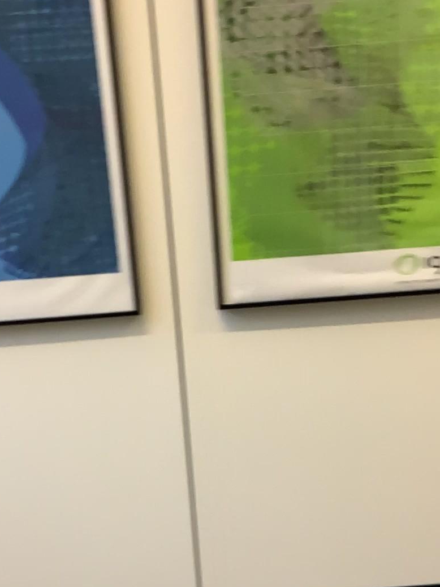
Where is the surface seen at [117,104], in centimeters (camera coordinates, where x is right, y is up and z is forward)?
(-21, 39, 187)

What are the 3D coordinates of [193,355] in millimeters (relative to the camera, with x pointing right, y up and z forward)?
(-60, -141, 2056)

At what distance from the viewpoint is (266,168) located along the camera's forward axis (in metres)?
1.92

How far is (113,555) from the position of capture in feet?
7.21

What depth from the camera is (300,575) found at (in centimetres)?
224

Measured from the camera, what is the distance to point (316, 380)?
2.08 metres

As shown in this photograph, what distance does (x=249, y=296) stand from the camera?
2004 millimetres

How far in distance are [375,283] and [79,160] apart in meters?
0.69

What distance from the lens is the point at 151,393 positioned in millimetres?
2079

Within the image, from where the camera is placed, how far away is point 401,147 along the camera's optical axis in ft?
6.26

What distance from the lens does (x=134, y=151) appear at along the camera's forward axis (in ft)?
6.27

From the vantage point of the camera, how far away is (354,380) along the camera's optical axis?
2084 millimetres

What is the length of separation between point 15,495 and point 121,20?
1109 millimetres

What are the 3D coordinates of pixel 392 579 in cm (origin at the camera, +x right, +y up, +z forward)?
(43, -71, 225)
